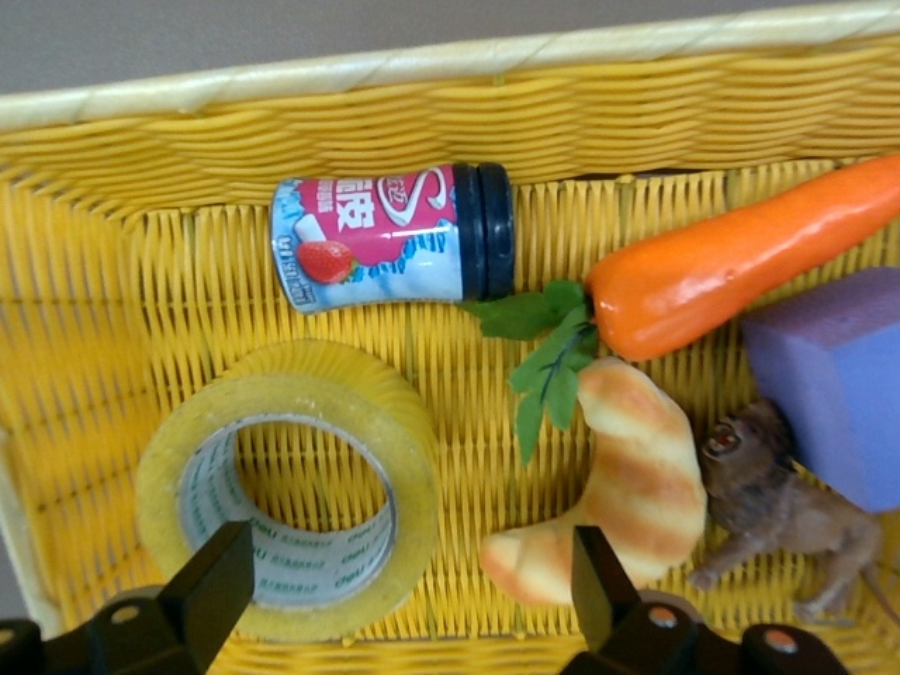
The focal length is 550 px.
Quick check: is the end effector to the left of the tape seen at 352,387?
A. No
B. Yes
A.
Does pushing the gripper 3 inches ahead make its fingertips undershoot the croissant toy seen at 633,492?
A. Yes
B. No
B.
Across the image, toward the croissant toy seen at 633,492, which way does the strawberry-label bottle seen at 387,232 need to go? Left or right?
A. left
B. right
B.
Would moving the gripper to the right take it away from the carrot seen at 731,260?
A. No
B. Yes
A.
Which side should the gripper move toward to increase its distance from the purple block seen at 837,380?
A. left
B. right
A.
